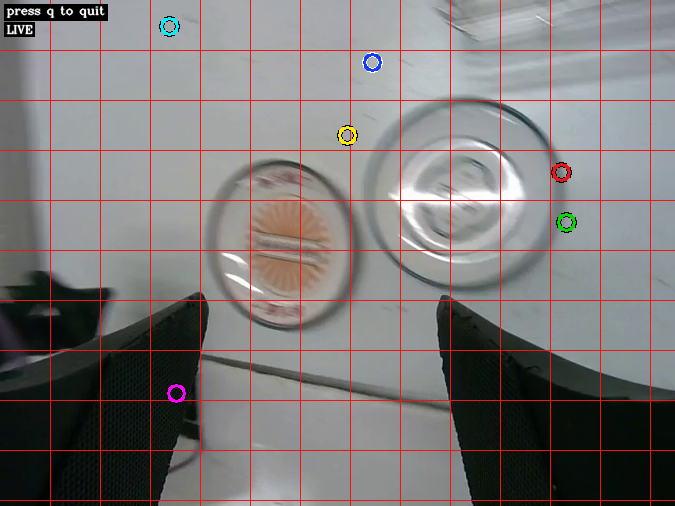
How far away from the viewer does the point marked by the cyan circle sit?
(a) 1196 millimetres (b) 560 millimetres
(b) 560 millimetres

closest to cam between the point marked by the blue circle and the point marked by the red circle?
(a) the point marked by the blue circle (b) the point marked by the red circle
(b) the point marked by the red circle

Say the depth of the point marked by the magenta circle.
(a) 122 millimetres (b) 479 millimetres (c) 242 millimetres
(a) 122 millimetres

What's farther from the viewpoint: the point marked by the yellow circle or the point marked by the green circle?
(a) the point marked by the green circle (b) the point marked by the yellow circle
(b) the point marked by the yellow circle

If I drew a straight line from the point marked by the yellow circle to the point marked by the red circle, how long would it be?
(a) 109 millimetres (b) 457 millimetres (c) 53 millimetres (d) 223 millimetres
(d) 223 millimetres

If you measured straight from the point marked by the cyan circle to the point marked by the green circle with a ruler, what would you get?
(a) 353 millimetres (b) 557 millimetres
(b) 557 millimetres

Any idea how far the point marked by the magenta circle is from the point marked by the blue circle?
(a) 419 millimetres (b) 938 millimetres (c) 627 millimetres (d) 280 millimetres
(a) 419 millimetres

